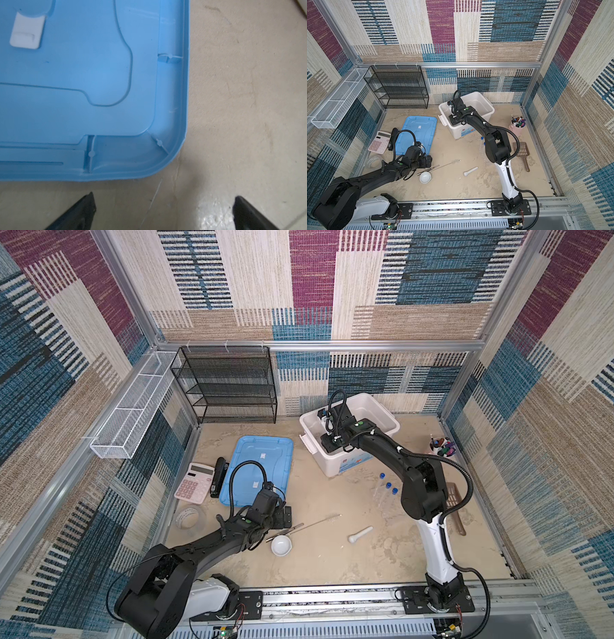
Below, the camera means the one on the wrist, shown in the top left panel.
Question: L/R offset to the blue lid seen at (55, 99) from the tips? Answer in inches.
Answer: left: 3.1 inches

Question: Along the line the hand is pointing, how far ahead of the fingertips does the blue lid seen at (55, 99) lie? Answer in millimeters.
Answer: 41 millimeters

